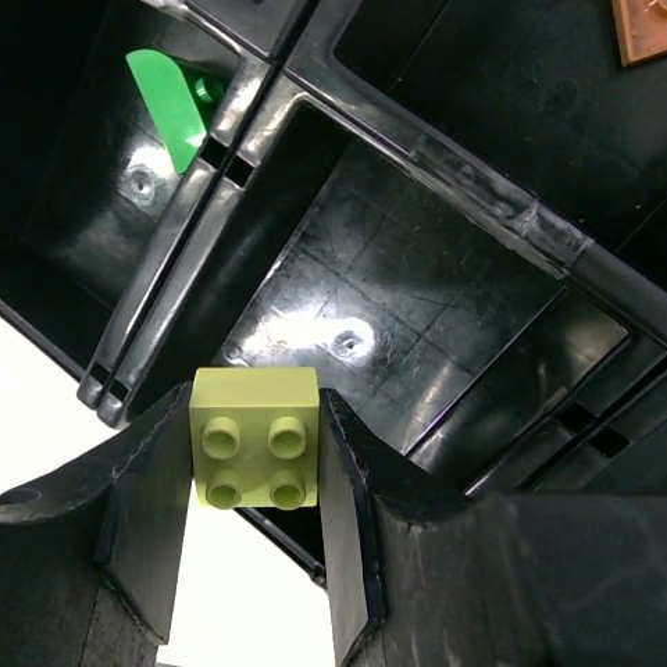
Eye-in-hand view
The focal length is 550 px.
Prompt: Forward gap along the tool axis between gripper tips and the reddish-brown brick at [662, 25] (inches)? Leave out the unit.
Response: 3.5

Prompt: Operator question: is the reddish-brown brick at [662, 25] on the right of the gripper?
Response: Yes

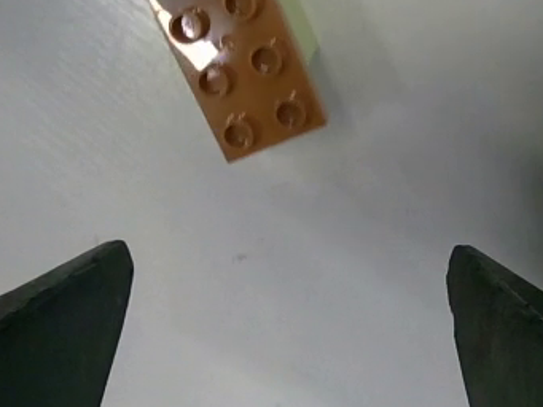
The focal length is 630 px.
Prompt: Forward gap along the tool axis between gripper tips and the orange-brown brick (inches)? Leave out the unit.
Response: 2.2

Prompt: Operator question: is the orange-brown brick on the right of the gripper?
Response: No

